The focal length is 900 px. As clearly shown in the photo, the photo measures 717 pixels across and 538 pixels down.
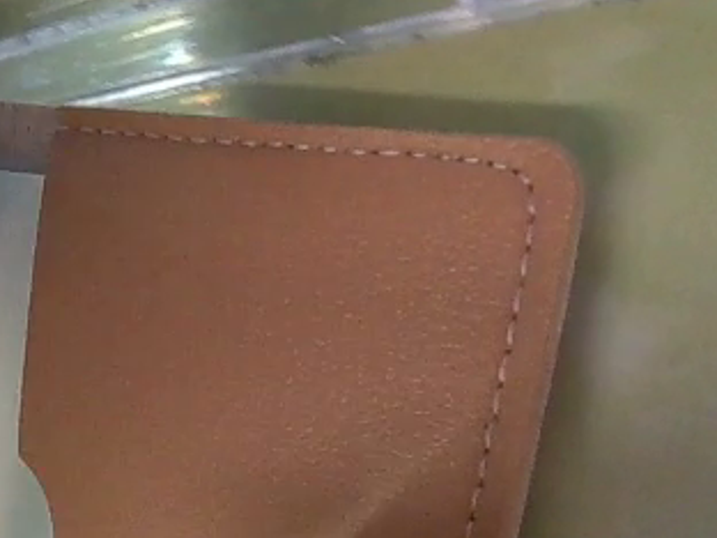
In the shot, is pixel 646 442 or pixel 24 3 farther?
pixel 24 3

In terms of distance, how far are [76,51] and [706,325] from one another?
3.40 inches

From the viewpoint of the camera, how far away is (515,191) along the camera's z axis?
0.267ft

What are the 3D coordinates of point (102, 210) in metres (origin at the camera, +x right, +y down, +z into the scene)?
(-0.028, -0.006, 0.094)

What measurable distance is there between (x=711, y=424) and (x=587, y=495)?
0.47 inches

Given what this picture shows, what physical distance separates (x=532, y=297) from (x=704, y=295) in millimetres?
14

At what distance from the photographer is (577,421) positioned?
8.3 cm

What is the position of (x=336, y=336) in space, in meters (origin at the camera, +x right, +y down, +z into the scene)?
(-0.002, 0.006, 0.085)

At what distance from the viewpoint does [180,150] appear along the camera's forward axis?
0.302ft

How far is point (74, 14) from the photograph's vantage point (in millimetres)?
122

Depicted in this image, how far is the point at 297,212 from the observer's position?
3.43 inches

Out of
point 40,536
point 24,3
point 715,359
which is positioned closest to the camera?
point 715,359

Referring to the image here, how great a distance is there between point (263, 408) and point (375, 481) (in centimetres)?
1.3

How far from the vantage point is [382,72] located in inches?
3.82

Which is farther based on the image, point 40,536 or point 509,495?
point 40,536

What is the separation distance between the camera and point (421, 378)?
0.269 ft

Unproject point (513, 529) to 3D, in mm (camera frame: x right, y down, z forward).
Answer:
(14, 23, 80)

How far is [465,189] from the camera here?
0.270 ft

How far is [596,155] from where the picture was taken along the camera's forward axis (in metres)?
0.085

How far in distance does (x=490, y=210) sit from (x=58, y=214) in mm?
46

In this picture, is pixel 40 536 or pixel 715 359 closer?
pixel 715 359

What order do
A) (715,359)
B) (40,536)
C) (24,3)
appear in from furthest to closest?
(24,3), (40,536), (715,359)
